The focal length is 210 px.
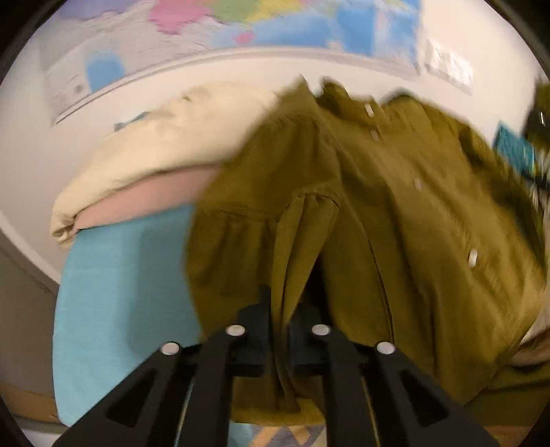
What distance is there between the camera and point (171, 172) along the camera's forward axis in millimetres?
206

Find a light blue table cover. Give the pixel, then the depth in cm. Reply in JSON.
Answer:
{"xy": [113, 275], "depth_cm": 17.5}

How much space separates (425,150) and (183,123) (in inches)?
16.12

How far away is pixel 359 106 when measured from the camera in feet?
1.035

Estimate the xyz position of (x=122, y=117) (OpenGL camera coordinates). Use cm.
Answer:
(-37.0, 29.0, -35.2)

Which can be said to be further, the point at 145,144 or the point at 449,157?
the point at 449,157

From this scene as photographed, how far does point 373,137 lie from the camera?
32.0 cm

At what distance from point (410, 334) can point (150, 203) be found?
0.937 feet

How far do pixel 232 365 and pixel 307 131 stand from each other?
0.579 ft

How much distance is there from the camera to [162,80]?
0.317 meters

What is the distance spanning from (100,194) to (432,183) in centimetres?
45.9

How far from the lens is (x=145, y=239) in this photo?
20.3cm

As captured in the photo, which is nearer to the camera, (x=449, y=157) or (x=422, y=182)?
(x=422, y=182)

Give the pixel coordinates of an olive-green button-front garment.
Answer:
(395,206)

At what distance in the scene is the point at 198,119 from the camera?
0.200 m

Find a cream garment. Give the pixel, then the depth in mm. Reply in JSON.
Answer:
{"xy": [165, 151], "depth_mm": 190}

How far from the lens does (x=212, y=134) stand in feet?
0.651

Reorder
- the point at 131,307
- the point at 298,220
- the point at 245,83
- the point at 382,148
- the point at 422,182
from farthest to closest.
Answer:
the point at 245,83, the point at 382,148, the point at 422,182, the point at 131,307, the point at 298,220

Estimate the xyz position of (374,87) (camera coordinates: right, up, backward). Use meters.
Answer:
(0.243, 0.369, -0.387)

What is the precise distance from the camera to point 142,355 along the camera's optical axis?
134 millimetres
